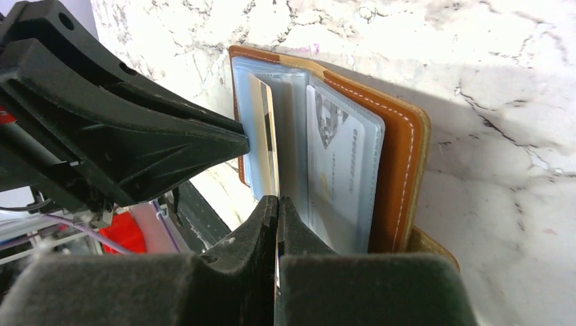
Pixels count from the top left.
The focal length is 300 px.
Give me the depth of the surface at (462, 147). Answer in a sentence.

It's 105 millimetres away.

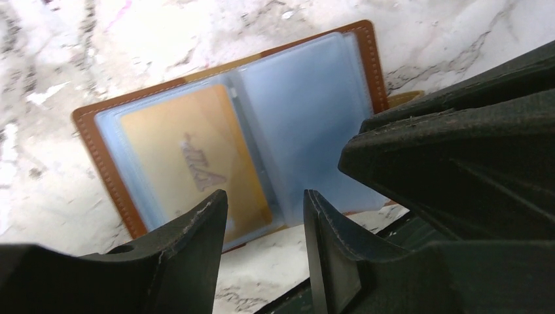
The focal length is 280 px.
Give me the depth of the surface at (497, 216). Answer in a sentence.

It's 74 millimetres away.

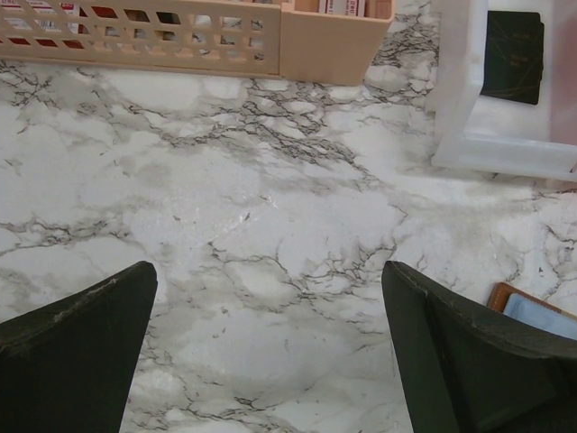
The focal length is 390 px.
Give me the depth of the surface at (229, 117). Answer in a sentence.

It's 319 millimetres away.

